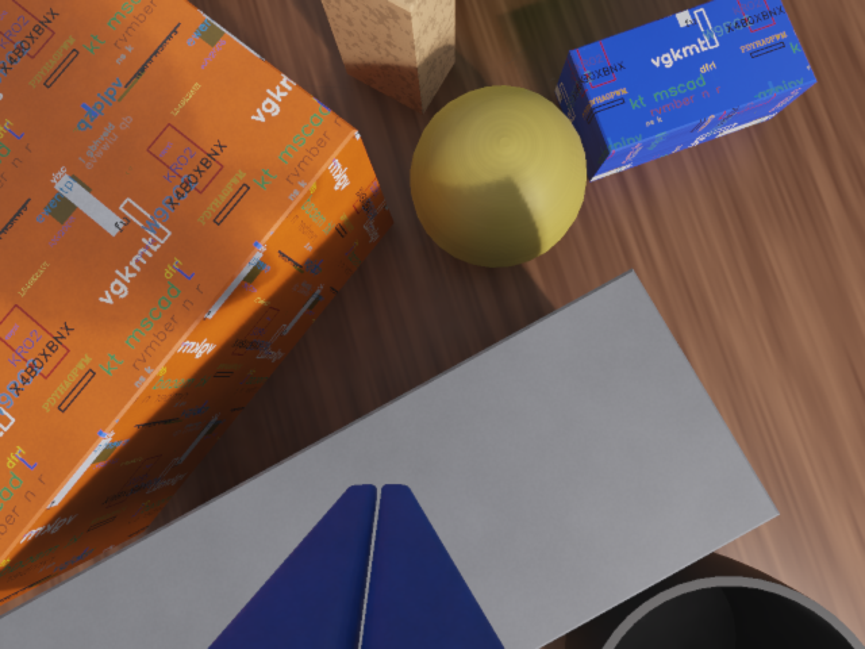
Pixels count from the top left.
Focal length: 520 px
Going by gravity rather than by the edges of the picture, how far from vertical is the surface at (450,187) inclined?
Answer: 52 deg
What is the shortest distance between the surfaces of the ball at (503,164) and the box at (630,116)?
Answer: 0.012 m
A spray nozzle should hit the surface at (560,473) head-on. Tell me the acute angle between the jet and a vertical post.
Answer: 0 deg
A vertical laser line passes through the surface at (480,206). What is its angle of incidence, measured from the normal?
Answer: 37 deg
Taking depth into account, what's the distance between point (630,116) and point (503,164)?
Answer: 0.071 m
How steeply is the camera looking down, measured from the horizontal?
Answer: 84 deg
